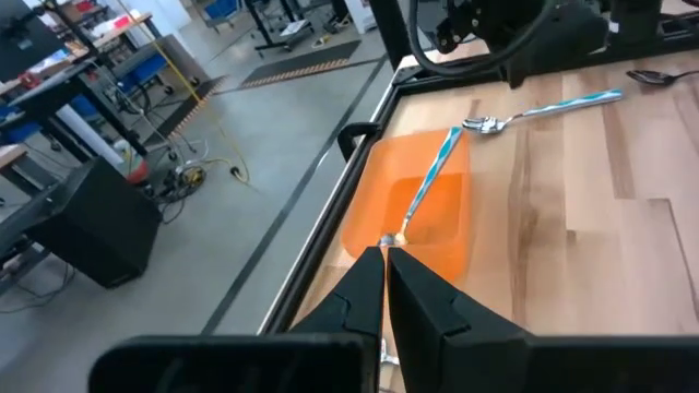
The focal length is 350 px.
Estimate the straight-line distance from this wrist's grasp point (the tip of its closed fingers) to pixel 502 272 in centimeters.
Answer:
28.5

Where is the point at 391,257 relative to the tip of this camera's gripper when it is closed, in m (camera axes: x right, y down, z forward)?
(0.000, -0.003, -0.013)

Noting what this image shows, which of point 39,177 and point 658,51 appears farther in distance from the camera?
point 39,177

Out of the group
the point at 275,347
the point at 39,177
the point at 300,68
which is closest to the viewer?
the point at 275,347

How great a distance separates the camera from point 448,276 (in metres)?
0.367

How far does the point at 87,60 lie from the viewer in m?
2.611

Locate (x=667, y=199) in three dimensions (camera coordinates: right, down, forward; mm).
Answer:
(307, -1, 341)

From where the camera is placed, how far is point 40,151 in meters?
2.920

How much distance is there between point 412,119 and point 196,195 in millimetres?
2385

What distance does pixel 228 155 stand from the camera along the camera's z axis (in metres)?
2.901

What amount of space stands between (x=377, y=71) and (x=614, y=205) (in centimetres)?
286.2

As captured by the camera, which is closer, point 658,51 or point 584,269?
point 584,269

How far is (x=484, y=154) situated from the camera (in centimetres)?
48.4

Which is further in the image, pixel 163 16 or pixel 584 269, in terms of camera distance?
pixel 163 16

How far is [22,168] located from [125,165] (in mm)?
888

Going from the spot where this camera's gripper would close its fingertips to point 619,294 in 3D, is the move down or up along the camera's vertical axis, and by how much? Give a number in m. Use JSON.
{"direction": "down", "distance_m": 0.061}

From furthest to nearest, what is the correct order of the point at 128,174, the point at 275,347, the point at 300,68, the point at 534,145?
the point at 300,68, the point at 128,174, the point at 534,145, the point at 275,347

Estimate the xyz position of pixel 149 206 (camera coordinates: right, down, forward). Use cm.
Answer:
(-144.9, 5.0, 250.4)

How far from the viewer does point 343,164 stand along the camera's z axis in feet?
7.202

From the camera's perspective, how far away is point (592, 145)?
1.385 ft

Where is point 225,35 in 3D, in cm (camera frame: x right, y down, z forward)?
(-206.7, -267.3, 571.7)

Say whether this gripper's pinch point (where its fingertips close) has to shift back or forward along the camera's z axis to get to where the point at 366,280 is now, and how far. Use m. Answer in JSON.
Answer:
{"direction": "back", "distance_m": 0.030}

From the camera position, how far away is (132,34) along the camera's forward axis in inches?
157.48

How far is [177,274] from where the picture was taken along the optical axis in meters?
2.018

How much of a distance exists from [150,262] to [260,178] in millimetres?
872

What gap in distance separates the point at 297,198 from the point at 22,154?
166.8 centimetres

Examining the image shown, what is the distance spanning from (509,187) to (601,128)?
0.141 m
